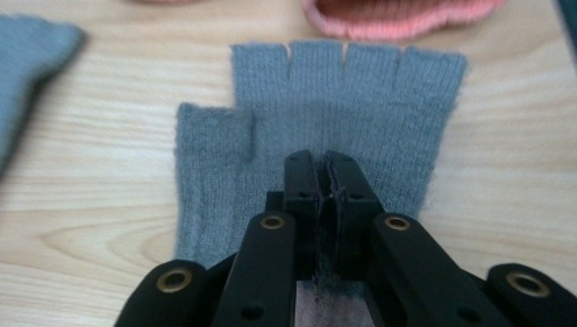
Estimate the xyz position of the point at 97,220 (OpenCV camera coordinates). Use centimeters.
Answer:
(-8.6, 2.6, 13.2)

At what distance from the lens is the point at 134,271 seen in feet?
0.404

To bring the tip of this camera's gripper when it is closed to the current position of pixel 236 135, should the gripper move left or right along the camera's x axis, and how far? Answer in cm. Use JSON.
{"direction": "left", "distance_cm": 2.7}

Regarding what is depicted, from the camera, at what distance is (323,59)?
0.117 metres

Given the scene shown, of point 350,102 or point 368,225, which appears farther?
point 350,102

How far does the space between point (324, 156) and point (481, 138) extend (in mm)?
87

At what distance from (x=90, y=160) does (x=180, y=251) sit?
7.3cm

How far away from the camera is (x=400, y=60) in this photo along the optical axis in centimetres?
11.9

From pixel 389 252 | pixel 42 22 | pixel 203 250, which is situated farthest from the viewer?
pixel 42 22

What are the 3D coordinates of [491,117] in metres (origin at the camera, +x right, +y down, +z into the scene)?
(0.097, -0.022, 0.140)

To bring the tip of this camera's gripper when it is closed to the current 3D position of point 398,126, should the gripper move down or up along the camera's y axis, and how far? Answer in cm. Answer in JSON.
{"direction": "up", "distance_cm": 1.9}

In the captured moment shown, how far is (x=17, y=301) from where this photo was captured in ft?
0.398

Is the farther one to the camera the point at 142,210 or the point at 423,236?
the point at 142,210

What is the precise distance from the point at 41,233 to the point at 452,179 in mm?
185

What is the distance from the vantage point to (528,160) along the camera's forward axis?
13.1 cm

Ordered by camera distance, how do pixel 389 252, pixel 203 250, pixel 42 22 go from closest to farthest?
pixel 389 252 < pixel 203 250 < pixel 42 22

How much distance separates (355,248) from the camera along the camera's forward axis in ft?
0.252

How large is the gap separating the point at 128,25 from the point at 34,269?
0.138 metres

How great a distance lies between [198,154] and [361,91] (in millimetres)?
64

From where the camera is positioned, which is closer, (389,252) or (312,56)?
(389,252)

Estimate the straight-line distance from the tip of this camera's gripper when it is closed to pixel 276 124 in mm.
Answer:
25

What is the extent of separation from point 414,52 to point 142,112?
0.132 metres

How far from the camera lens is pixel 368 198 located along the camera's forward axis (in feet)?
0.246

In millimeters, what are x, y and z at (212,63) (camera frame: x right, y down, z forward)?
(-41, -54, 161)

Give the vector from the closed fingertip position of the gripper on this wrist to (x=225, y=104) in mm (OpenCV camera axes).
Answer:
(-41, -36, 38)

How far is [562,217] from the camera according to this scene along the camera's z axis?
0.122 meters

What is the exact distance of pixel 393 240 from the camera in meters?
0.064
